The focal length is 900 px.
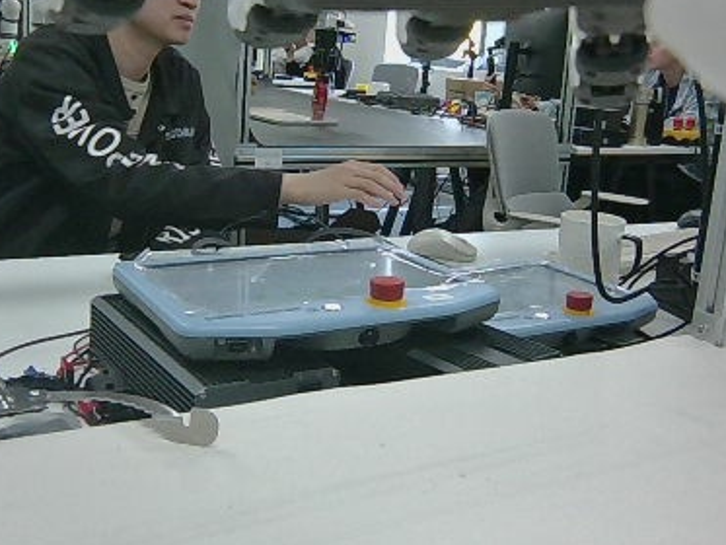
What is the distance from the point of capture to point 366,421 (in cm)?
54.8

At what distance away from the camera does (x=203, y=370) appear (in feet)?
2.130

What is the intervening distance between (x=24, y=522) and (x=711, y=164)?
677 millimetres

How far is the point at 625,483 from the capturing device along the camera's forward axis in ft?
1.682

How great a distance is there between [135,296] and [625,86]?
1.843 feet

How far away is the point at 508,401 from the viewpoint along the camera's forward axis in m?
0.600

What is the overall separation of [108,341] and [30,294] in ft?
0.830

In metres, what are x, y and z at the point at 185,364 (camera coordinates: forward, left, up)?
(0.660, 0.130, -0.067)

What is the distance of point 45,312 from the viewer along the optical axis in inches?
35.67

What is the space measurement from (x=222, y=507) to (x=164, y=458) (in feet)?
0.188

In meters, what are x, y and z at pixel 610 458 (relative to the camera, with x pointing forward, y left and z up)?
(0.542, -0.146, -0.110)

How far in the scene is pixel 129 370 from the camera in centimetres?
70.3

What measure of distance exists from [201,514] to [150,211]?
0.794 metres

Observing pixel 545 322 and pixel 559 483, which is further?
pixel 545 322

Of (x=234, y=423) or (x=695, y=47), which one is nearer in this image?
(x=695, y=47)

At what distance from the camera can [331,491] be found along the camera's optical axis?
469mm

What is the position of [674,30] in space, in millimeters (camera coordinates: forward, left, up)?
(104, -36, 28)

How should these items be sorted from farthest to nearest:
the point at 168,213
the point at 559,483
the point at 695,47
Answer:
the point at 168,213 > the point at 559,483 > the point at 695,47

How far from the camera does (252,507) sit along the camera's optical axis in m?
0.448

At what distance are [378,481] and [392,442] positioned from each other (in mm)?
47

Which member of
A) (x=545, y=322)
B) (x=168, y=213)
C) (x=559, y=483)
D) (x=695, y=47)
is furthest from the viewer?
(x=168, y=213)

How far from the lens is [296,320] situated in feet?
2.321
